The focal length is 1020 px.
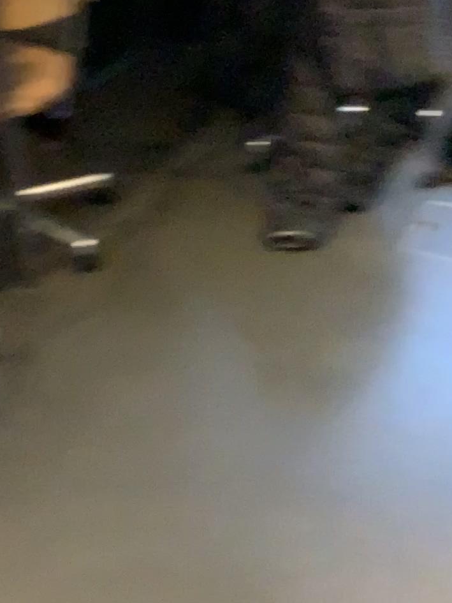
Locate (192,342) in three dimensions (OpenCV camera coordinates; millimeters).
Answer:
(-73, 93, 2286)

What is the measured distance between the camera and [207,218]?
8.98ft

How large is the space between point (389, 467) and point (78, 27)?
1124mm

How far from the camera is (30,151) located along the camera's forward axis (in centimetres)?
263

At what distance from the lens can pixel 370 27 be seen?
2.58m

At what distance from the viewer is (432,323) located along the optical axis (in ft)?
7.69

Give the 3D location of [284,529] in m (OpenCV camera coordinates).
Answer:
(0.10, 0.41, 1.82)

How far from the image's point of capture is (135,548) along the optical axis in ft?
5.87

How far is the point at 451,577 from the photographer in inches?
68.0

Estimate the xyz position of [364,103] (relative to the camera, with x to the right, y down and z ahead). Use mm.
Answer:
(363, -514, 2669)

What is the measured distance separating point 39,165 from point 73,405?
2.82ft

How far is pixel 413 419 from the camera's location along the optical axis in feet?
6.78

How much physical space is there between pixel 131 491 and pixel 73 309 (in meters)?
0.62

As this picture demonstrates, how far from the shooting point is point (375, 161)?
270cm

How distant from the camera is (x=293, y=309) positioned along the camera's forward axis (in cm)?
239
